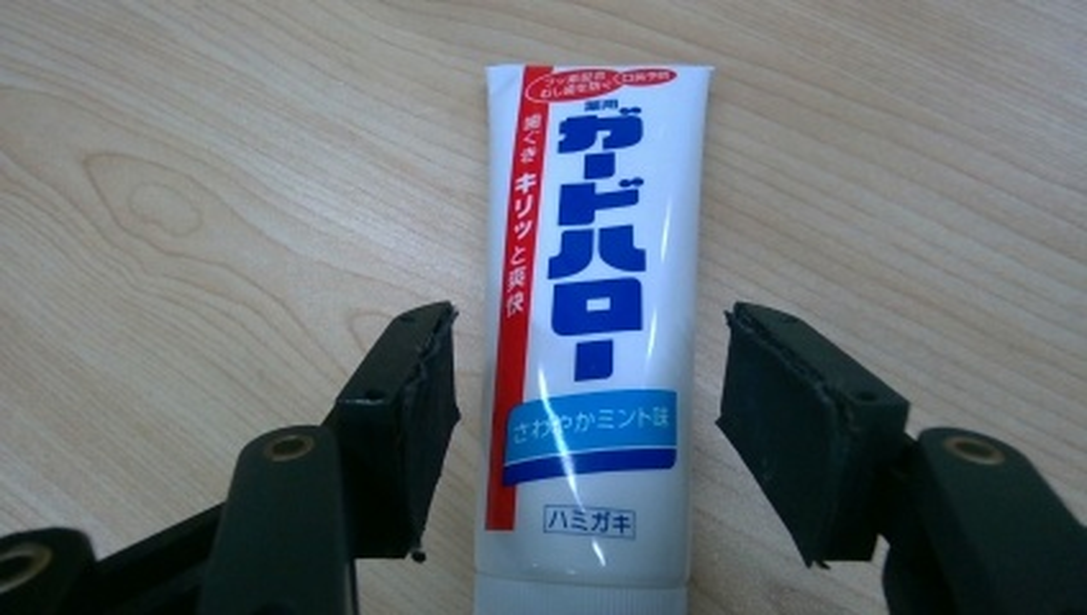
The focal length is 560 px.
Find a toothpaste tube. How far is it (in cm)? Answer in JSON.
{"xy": [583, 531], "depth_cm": 10.3}
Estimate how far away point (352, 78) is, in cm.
16.6
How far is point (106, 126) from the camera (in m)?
0.165
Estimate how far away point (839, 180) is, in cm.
14.8
